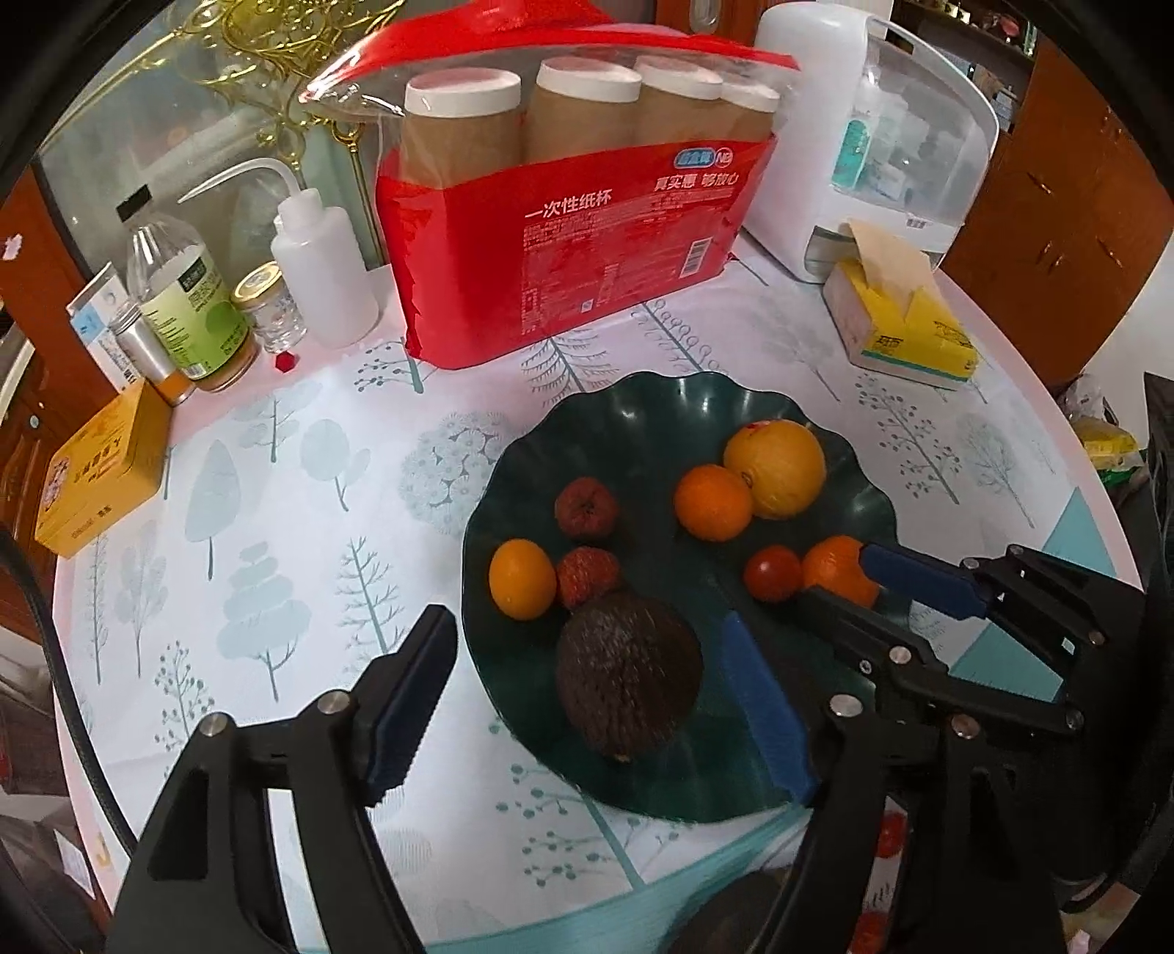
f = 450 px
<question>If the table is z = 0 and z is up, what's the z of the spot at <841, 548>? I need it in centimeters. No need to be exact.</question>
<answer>It's 4 cm up.</answer>
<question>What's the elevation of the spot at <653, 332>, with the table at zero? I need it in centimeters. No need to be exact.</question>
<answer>Its height is 0 cm.</answer>
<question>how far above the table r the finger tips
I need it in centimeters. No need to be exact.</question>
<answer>The tips are 9 cm up.</answer>
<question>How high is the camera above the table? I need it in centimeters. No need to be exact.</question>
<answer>The camera is at 22 cm.</answer>
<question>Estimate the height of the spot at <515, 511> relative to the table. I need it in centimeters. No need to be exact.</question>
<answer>It's 2 cm up.</answer>
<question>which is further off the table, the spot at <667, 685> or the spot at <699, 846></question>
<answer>It's the spot at <667, 685>.</answer>
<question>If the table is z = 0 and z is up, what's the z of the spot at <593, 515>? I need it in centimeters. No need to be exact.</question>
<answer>Its height is 3 cm.</answer>
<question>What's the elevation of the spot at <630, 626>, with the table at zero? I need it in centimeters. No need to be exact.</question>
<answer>It's 6 cm up.</answer>
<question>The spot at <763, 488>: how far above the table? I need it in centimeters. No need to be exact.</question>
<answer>Its height is 3 cm.</answer>
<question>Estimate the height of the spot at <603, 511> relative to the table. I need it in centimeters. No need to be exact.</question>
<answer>It's 3 cm up.</answer>
